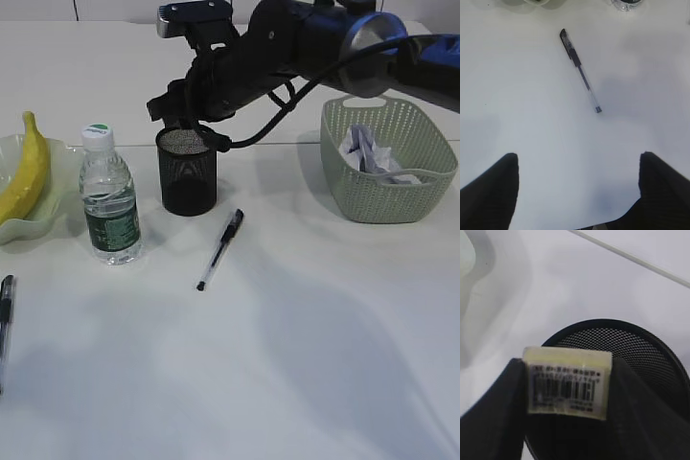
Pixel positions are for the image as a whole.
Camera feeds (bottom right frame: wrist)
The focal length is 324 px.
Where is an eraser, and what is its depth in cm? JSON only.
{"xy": [568, 382], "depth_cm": 11.1}
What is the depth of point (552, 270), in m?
0.322
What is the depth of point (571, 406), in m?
0.112
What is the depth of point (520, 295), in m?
0.311
